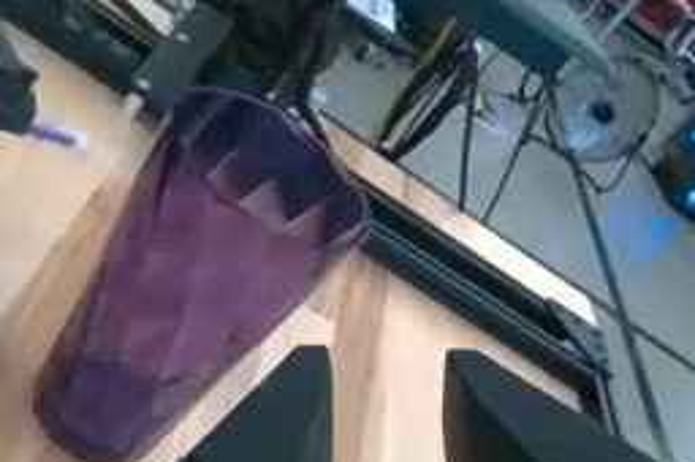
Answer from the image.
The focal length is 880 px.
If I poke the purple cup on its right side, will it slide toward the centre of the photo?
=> no
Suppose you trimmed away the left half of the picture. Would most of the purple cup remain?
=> no
